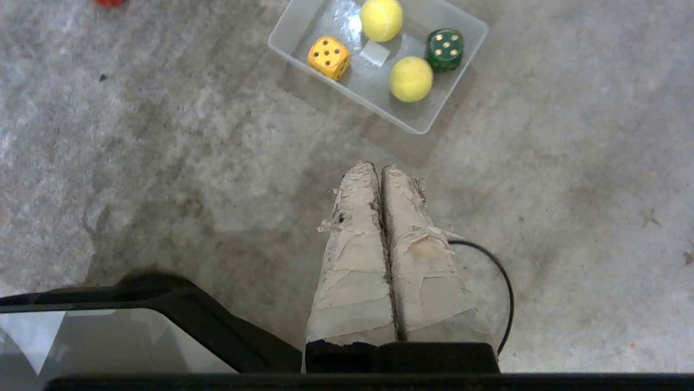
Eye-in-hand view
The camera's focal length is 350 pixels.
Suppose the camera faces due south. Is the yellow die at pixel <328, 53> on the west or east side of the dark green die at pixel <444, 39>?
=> east
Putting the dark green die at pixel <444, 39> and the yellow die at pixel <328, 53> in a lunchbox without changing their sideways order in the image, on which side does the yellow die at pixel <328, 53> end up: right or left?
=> left
